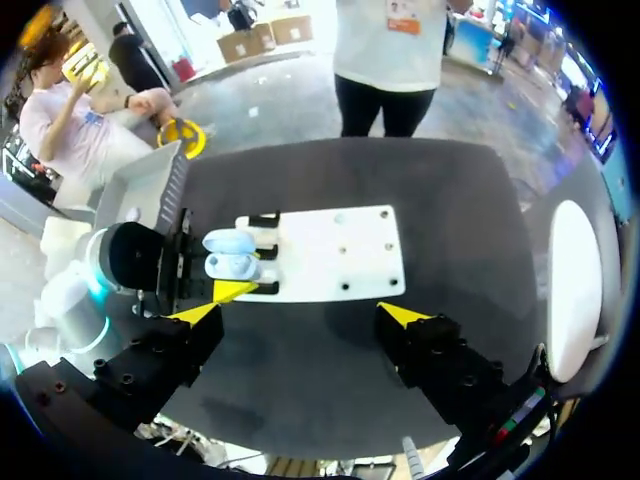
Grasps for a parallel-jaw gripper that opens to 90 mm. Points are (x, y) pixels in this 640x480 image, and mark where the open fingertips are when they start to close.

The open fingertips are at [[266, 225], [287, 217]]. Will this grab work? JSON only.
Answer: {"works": false, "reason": "finger_hits_object"}

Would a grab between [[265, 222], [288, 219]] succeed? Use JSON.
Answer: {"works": false, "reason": "finger_hits_object"}

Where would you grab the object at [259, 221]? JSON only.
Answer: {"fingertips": [[265, 214], [268, 235]]}

